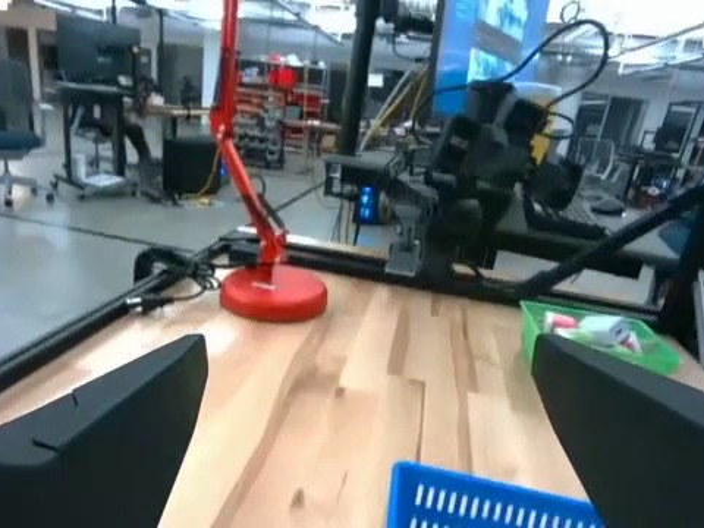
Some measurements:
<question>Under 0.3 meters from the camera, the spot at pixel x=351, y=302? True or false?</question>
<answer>false</answer>
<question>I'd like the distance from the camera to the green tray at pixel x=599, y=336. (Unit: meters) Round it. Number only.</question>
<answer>0.54</answer>
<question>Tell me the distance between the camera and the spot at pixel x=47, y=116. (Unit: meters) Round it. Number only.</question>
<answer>4.68</answer>
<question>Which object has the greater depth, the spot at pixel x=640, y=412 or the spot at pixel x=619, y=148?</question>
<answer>spot at pixel x=619, y=148</answer>
